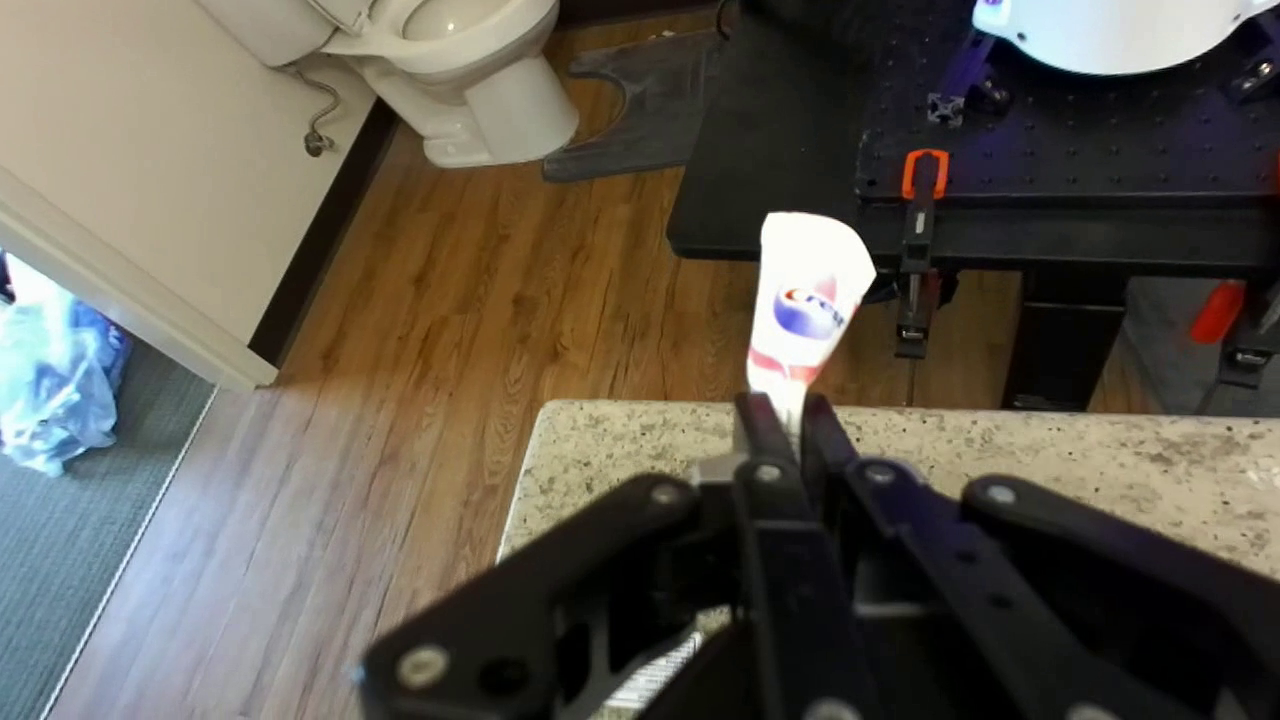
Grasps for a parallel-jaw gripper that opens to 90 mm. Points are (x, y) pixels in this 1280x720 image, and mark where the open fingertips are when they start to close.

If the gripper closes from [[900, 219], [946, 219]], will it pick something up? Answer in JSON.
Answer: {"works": true}

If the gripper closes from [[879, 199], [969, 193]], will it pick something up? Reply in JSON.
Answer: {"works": true}

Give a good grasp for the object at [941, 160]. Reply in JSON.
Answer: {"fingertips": [[898, 211], [950, 211]]}

